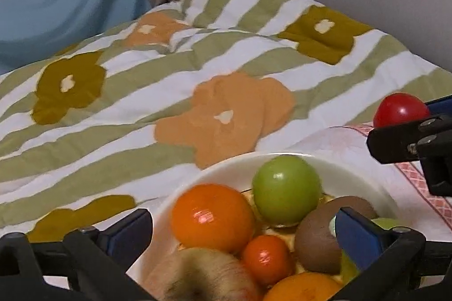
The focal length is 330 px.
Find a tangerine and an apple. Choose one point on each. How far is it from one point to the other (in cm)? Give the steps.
Tangerine: at (210, 215), depth: about 22.3 cm
Apple: at (288, 185), depth: about 23.6 cm
Offset across the image: about 5.7 cm
Depth offset = 23.6 - 22.3 = 1.3 cm
Straight-line distance = sqrt(offset across the image^2 + depth offset^2) = sqrt(5.7^2 + 1.3^2) = 5.8 cm
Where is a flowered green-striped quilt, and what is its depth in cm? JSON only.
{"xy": [84, 134], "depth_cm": 68.1}
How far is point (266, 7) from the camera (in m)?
0.924
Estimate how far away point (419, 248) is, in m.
0.085
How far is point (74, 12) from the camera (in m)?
1.188
